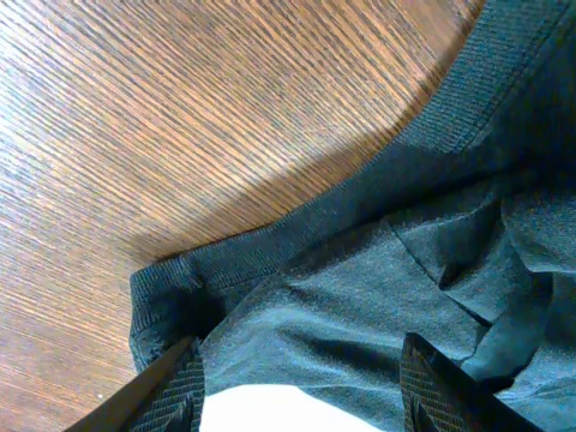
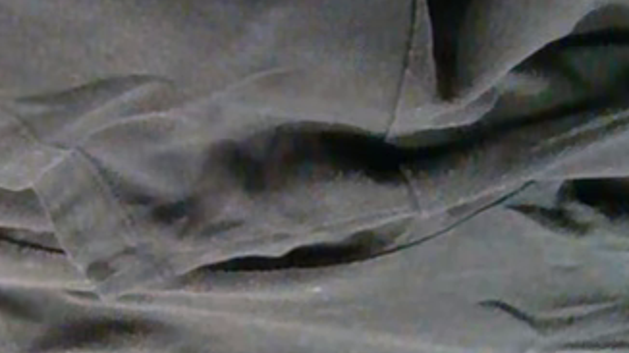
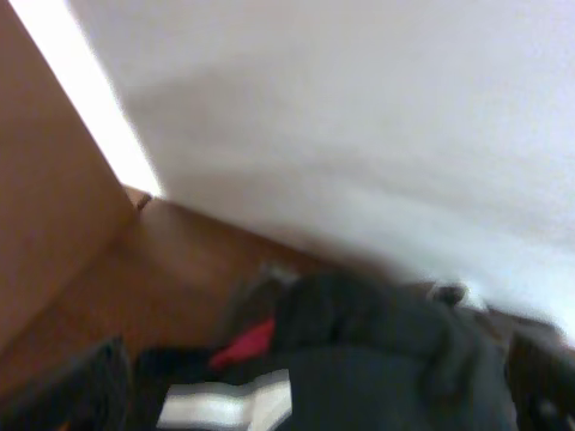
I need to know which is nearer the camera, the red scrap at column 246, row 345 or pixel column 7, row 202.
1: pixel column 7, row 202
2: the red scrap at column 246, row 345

2

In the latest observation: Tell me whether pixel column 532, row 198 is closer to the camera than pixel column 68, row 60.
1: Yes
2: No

1

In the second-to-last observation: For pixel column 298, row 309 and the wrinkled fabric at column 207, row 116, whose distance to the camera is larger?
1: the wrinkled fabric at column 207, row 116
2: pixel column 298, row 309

2

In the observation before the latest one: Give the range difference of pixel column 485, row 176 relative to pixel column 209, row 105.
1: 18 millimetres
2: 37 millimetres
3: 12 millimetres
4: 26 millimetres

2

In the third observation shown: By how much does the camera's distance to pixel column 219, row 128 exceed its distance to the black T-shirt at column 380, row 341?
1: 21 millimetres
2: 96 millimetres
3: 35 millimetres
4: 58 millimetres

2

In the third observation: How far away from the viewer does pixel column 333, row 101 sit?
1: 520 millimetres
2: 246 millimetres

2

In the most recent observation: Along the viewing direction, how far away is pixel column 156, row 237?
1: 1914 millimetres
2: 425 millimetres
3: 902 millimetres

2

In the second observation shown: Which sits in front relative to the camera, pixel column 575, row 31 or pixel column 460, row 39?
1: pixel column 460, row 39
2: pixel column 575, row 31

1

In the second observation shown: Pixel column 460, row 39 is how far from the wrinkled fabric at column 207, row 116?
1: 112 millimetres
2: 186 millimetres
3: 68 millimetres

3

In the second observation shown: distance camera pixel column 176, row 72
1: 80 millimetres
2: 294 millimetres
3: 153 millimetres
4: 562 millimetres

3

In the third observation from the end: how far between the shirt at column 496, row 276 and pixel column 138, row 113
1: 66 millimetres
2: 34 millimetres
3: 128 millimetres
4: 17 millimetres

3

